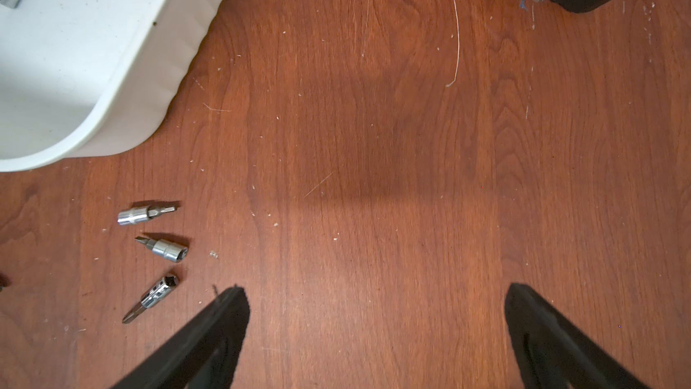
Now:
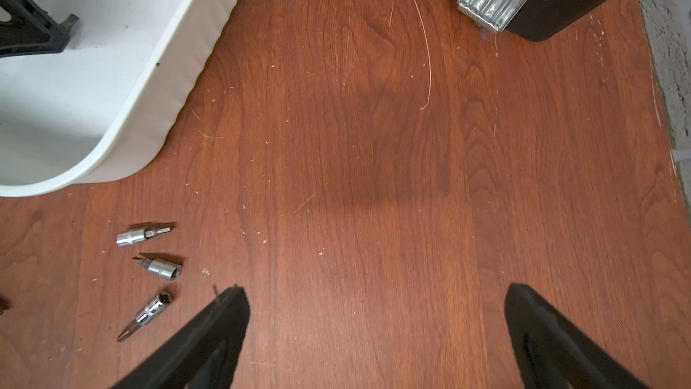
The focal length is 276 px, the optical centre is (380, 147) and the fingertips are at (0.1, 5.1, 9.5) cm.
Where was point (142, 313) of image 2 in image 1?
[148, 295]
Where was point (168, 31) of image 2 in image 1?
out of view
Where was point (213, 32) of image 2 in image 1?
out of view
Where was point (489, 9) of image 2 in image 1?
out of view
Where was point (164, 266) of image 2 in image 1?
[169, 247]
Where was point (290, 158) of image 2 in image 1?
[302, 135]
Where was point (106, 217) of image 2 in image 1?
[106, 194]
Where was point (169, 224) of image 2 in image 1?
[173, 203]
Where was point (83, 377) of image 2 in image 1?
[89, 357]
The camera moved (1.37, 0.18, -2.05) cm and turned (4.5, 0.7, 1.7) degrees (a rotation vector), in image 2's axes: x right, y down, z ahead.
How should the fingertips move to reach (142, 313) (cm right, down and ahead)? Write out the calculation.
Match in image 1: (148, 295)
Lens distortion: small, but non-square pixels can throw off triangulation
Estimated depth ≈ 19.1 cm
Right of the camera ≈ -16.5 cm
Down from the camera ≈ 10.7 cm
From the fingertips = (right, down, depth) − fingertips = (-16.5, 10.7, 19.1) − (0.1, 5.1, 9.5) = (-16.6, 5.6, 9.6) cm
Would the fingertips close on that exact spot? no
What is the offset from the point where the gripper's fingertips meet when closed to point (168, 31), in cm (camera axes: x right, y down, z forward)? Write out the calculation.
Match in image 1: out of view, so can't triangulate
Estimated depth ≈ 16.8 cm
Right of the camera ≈ -13.0 cm
Down from the camera ≈ -6.6 cm
From the fingertips = (right, down, depth) − fingertips = (-13.0, -6.6, 16.8) − (0.1, 5.1, 9.5) = (-13.1, -11.7, 7.3) cm
Would the fingertips close on that exact spot? no
